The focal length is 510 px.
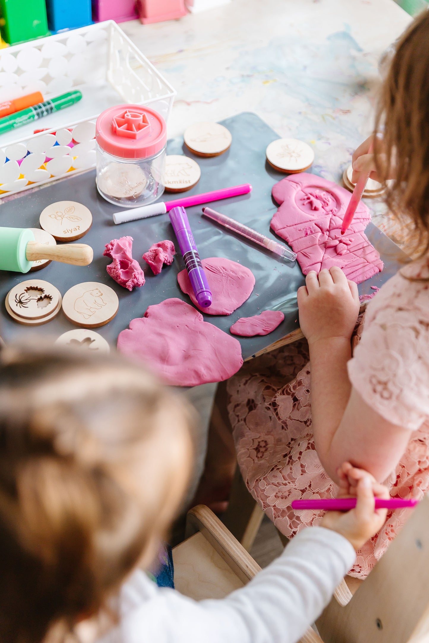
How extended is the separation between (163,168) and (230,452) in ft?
2.07

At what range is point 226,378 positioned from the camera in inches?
23.4

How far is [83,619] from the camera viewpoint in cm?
40

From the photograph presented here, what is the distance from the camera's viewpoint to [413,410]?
0.44 metres

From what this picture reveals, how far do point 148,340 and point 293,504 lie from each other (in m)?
0.25

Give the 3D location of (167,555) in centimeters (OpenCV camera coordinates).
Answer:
(-6, 30, 64)

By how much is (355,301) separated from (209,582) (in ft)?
1.35

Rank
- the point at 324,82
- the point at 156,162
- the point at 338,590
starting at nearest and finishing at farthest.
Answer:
the point at 338,590
the point at 156,162
the point at 324,82

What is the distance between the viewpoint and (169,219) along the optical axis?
731mm

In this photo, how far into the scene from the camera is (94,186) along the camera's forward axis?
75 cm

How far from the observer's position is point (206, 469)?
1083 millimetres

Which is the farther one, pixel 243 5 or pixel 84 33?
pixel 243 5

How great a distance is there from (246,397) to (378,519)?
33 centimetres

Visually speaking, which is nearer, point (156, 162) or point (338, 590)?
point (338, 590)

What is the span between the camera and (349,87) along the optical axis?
102cm

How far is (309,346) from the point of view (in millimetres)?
643

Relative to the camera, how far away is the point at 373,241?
0.75 meters

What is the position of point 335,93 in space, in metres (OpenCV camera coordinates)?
(0.24, -0.45, 1.00)

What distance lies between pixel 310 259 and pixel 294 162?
19cm

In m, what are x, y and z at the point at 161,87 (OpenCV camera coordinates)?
(-0.09, -0.38, 0.82)

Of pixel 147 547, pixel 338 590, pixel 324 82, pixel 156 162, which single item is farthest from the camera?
pixel 324 82

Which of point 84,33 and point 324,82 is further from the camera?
point 324,82

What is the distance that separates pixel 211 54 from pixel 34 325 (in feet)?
2.34
